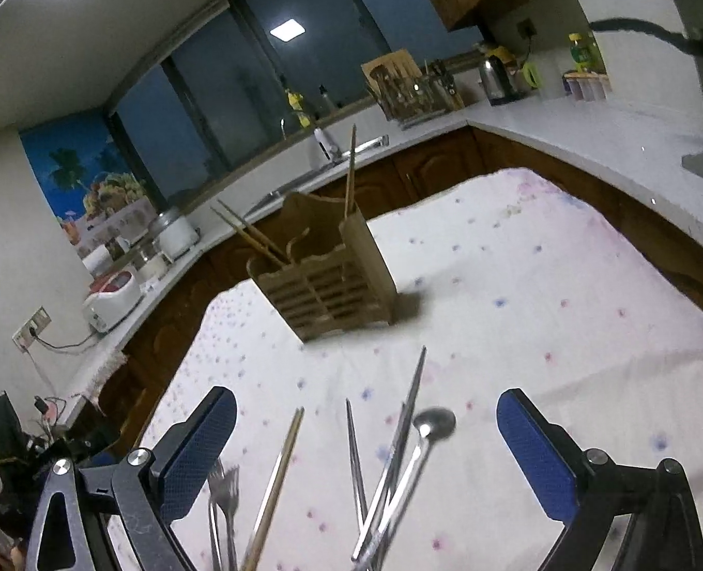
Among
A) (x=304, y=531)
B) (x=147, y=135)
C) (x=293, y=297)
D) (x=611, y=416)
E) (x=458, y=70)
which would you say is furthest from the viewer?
(x=147, y=135)

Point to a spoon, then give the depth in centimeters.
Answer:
(410, 465), 22.4 centimeters

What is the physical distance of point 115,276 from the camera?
122.1cm

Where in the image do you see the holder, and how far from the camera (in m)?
(327,284), 0.380 m

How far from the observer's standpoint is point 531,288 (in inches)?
12.25

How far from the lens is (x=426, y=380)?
29.1 centimetres

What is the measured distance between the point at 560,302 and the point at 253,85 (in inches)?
84.84

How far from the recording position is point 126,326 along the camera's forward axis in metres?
1.078

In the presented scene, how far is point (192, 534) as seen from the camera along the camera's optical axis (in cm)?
23.8

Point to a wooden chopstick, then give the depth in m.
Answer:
(273, 502), 0.247 m

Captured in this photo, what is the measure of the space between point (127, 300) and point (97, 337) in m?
0.355

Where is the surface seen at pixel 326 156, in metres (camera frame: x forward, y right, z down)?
(1.689, -0.145, -0.725)

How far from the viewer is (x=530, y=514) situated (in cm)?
14.3

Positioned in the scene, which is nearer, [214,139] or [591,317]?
[591,317]

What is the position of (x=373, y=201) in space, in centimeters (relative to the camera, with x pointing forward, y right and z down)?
(136.4, 9.5, -37.0)

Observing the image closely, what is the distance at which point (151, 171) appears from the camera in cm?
205.2

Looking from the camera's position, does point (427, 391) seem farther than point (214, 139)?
No

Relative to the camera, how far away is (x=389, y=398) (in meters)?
0.295

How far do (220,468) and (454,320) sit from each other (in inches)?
12.80

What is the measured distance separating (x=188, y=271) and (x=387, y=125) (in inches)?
52.44

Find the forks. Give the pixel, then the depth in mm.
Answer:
(224,502), 260 mm
